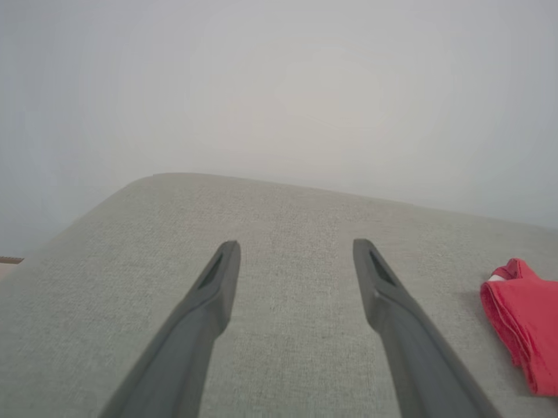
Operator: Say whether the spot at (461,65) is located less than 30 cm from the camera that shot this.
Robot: nope
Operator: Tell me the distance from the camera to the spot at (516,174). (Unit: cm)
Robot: 59.9 cm
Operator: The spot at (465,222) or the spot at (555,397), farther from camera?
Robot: the spot at (465,222)
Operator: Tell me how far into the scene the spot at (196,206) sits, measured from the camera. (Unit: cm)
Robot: 40.2 cm
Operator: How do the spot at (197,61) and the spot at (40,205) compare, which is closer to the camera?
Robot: the spot at (197,61)
